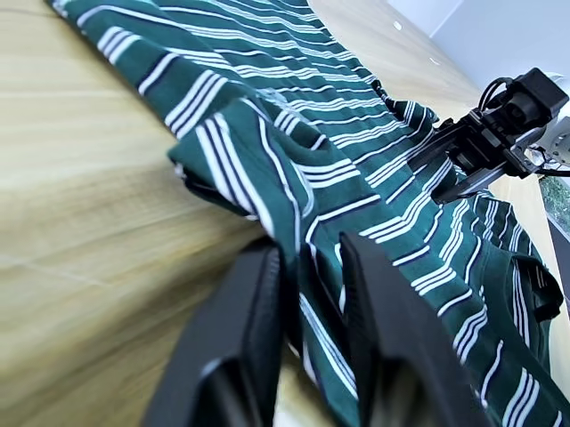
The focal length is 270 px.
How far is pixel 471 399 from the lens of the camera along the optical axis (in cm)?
4.5

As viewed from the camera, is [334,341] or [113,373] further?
[334,341]

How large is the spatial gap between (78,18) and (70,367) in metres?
0.142

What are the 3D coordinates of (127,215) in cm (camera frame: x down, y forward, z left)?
(-0.4, 9.9, 6.0)

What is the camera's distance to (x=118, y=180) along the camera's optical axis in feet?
0.335

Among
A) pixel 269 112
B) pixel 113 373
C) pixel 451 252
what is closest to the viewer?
pixel 113 373

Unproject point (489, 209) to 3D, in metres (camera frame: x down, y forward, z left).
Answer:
(-0.021, 0.312, -0.227)

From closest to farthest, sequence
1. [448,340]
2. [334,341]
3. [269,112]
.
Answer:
[448,340]
[334,341]
[269,112]

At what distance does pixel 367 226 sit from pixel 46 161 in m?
0.141

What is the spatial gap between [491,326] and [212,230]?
190 millimetres

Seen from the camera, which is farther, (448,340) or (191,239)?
(191,239)

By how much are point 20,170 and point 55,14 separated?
90 mm

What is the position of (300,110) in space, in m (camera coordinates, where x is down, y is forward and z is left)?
(-0.083, 0.193, -0.006)

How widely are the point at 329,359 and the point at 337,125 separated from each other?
0.574 ft

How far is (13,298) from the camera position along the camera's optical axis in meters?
0.071

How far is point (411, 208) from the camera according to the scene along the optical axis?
212 mm

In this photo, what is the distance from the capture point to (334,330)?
0.107 meters

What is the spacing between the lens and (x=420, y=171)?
0.821 feet

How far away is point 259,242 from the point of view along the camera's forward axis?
0.088 meters

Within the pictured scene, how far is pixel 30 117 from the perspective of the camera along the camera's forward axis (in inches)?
3.68

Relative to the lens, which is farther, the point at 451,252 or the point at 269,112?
the point at 451,252

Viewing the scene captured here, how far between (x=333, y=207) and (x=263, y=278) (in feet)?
0.267

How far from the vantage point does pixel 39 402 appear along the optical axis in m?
0.064
